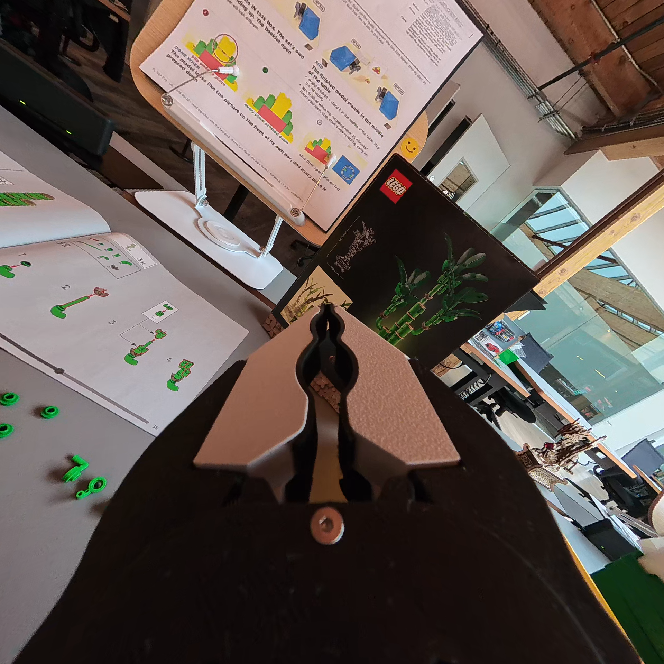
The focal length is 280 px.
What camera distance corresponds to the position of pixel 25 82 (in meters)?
0.356

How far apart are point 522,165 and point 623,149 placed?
3.483ft

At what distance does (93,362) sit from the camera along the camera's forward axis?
8.37 inches

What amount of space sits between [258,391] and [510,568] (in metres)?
0.067

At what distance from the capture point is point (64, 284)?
0.236 metres

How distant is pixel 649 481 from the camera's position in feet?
9.234

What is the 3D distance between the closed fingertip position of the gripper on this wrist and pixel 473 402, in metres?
2.536

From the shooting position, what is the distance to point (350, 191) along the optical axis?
38.2cm

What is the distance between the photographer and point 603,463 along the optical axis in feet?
7.148

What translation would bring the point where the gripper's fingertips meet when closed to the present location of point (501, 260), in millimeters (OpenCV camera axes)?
(162, -55, 111)

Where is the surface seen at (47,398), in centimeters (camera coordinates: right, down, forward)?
(-18.3, 4.3, 17.9)

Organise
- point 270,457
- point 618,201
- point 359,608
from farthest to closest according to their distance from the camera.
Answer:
point 618,201 → point 270,457 → point 359,608

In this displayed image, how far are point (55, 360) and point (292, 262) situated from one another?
2626mm

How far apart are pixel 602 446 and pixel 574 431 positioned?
2133mm

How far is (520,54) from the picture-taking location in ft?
10.616

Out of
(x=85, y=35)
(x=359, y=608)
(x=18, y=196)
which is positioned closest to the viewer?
(x=359, y=608)

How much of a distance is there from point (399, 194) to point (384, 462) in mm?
290

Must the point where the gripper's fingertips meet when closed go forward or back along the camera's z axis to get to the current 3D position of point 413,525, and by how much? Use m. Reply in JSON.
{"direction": "back", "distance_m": 0.103}

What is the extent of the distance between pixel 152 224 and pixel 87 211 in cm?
8.6

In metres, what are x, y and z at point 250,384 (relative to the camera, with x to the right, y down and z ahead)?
(-0.025, 0.016, 0.086)

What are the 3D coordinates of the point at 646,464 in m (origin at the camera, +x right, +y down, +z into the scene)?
(3.495, 1.476, 3.092)

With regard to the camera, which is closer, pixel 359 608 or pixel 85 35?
pixel 359 608

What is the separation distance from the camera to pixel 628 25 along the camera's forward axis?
2.597m

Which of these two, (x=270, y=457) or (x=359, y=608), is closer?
(x=359, y=608)

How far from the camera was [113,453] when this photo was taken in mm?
183

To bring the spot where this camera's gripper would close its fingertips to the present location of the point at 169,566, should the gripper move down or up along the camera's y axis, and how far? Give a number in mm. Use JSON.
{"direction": "down", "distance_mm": 51}

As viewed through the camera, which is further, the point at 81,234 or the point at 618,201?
the point at 618,201
